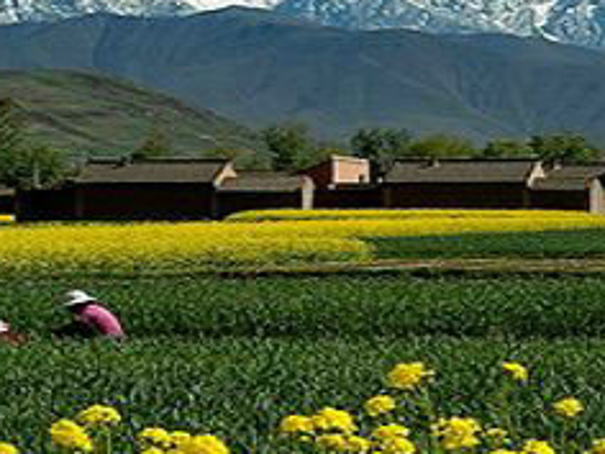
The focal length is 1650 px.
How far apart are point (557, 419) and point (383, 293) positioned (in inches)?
703

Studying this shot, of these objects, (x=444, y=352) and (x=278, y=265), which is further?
(x=278, y=265)

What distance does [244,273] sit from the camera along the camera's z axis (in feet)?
139

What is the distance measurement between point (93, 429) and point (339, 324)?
14.6m

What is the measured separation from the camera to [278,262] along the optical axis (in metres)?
45.8

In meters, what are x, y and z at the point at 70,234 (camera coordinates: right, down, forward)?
(-7.48, 0.25, 52.87)

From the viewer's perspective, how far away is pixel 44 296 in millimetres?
32220

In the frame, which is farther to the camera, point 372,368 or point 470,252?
point 470,252

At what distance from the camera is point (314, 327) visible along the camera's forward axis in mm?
28859

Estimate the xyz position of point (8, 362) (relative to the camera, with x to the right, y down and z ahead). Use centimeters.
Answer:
(-335, 155, 1869)

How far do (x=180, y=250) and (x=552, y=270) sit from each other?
10599 mm

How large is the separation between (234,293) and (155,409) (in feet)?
57.0

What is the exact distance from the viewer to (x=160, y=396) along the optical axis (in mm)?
15888

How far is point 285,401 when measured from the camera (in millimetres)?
15534

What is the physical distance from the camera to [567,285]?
1318 inches

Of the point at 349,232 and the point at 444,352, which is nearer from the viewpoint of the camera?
the point at 444,352

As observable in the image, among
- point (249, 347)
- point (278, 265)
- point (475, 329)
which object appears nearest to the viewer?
point (249, 347)

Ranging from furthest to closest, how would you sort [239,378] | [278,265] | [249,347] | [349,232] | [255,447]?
[349,232] → [278,265] → [249,347] → [239,378] → [255,447]

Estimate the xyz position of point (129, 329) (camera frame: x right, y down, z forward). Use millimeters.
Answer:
(-3061, 1814, 29029)

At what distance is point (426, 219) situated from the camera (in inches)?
2821

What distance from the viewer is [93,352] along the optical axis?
20.0 metres

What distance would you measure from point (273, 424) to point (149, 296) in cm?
1807

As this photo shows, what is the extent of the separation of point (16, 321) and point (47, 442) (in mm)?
15319
